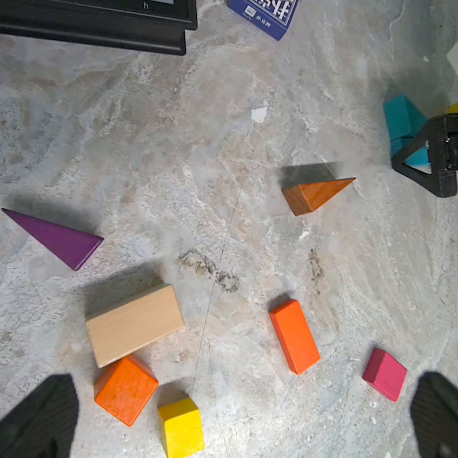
**need width of the yellow block at (180, 429)
[cm] Answer in JSON.**
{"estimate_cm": 2.6}

**Could you figure out which of the beige block at (134, 324) and the orange cuboid is farther away? Answer in JSON.**
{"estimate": "orange cuboid"}

**Any idea how wide the orange cube is in cm? Answer in JSON.**
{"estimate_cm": 3.3}

**What's the distance from my viewpoint to the purple wedge in cm? Answer in JSON.**
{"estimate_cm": 23.1}

